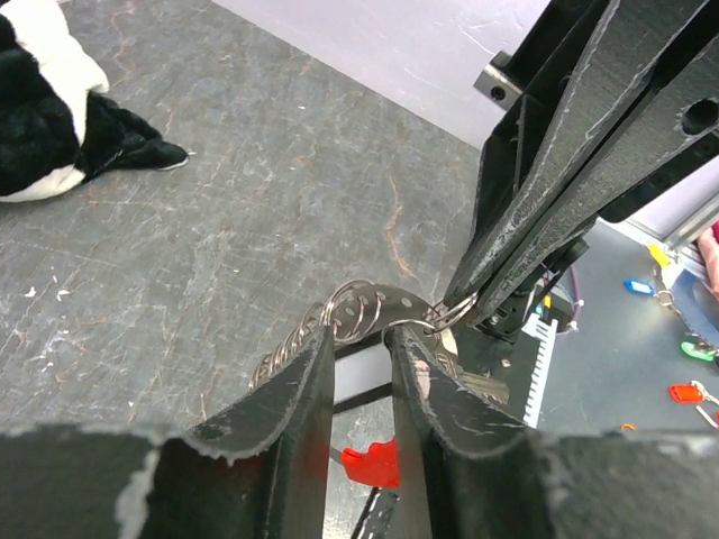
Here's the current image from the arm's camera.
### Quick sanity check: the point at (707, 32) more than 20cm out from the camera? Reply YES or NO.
NO

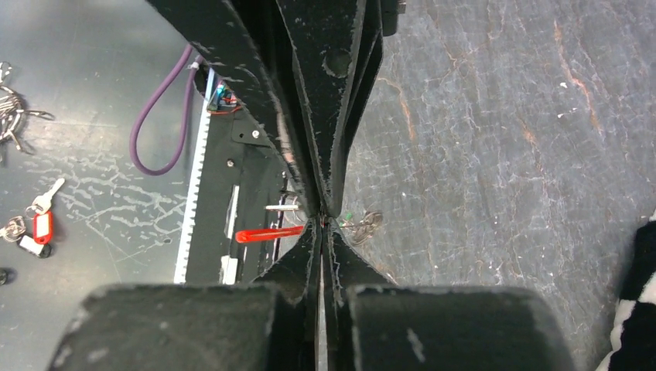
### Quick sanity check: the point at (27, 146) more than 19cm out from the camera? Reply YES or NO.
YES

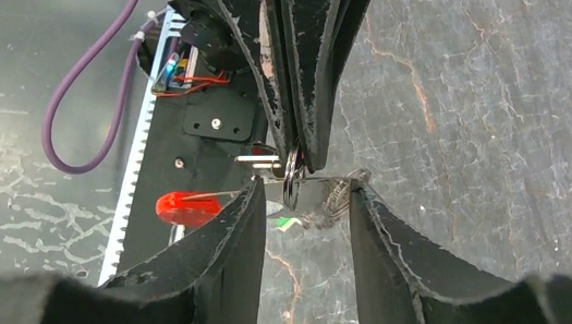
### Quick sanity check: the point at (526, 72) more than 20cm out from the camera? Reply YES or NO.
YES

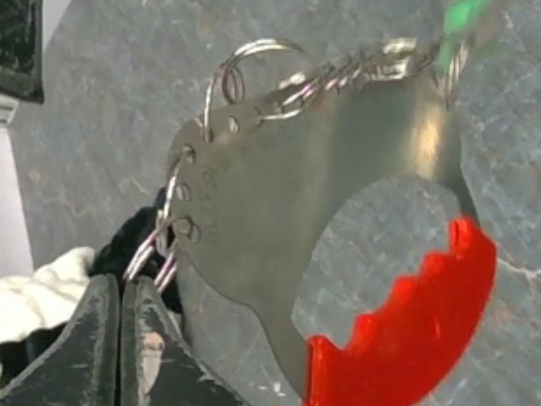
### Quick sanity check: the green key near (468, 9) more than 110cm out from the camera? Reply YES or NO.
NO

